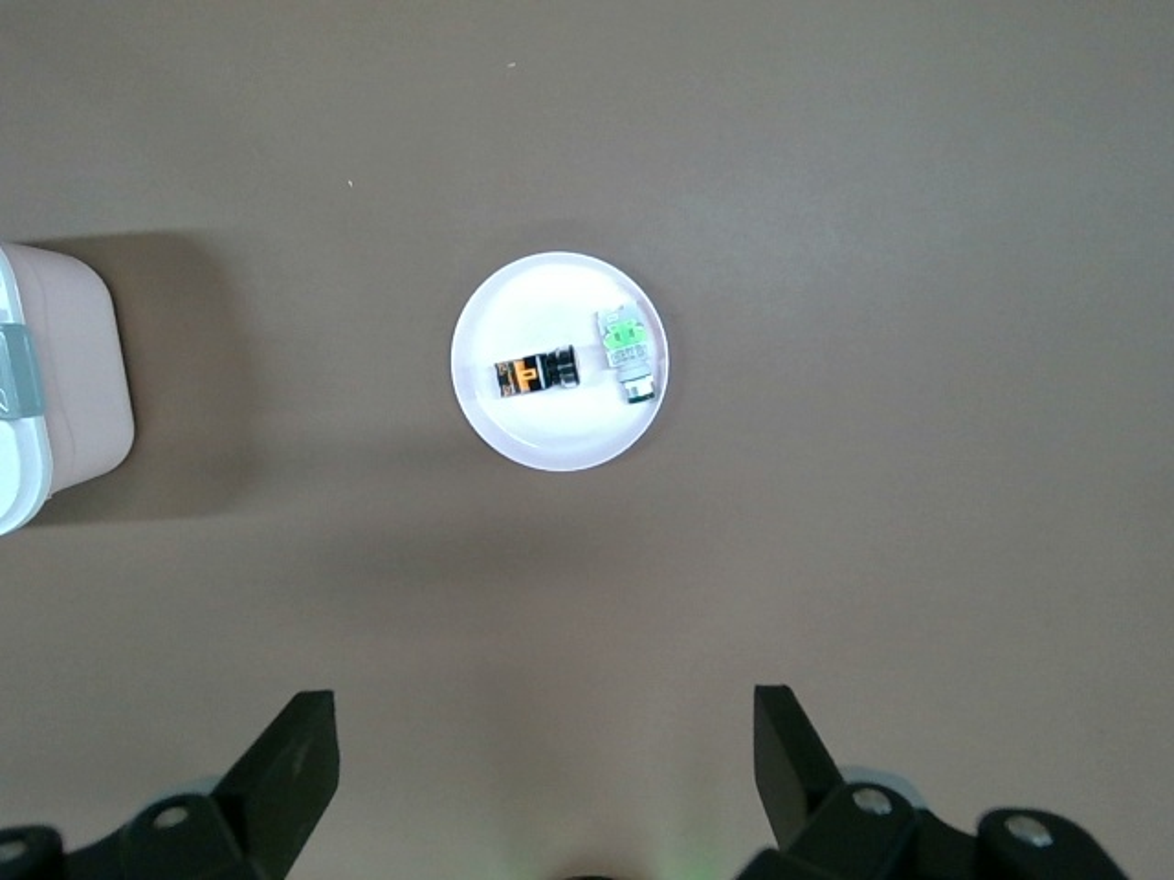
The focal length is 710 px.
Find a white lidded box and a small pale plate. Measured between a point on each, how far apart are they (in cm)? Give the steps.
White lidded box: pixel (55, 385), depth ≈ 53.2 cm
Small pale plate: pixel (551, 450), depth ≈ 62.4 cm
Offset across the image ≈ 37.4 cm
Depth offset = 62.4 − 53.2 = 9.2 cm
Distance = √(offset across the image² + depth offset²) = √(37.4² + 9.2²) = 38.5 cm
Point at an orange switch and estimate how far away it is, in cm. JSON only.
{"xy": [538, 374], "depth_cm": 58.4}
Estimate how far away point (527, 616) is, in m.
0.656
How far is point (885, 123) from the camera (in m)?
0.569
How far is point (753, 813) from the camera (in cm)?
67.6
